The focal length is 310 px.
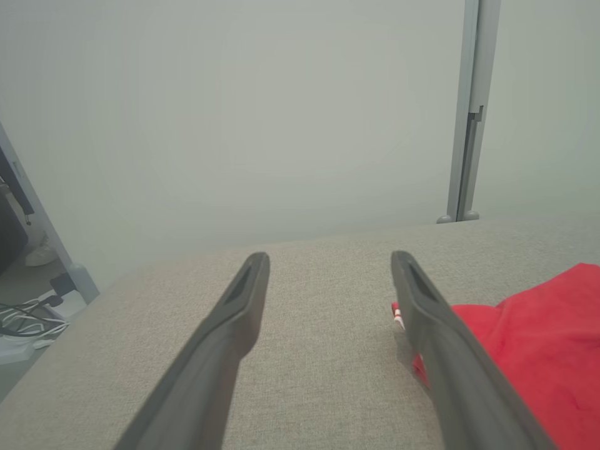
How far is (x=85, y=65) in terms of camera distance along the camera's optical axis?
2.080 feet

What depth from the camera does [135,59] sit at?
2.070 feet

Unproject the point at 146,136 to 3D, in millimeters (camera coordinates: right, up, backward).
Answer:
(-324, 188, -691)

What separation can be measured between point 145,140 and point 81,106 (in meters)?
0.132

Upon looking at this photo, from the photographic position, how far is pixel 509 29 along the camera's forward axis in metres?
0.596

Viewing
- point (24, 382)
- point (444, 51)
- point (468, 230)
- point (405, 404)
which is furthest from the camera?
point (444, 51)

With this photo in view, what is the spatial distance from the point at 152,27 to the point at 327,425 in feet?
2.354

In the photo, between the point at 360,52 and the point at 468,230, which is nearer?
the point at 468,230

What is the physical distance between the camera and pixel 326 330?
0.297m

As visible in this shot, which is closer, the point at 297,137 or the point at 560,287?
the point at 560,287

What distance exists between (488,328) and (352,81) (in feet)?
1.878

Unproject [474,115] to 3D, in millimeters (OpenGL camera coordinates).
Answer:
(409, 257, -675)

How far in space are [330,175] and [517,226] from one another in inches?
16.25

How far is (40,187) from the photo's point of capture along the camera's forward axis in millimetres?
734

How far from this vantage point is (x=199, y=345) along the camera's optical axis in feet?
0.231

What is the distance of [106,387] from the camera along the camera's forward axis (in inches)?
11.43

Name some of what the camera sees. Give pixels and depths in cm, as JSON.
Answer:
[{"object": "folded garment", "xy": [594, 350], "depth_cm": 18.1}]

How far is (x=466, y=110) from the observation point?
0.666 meters
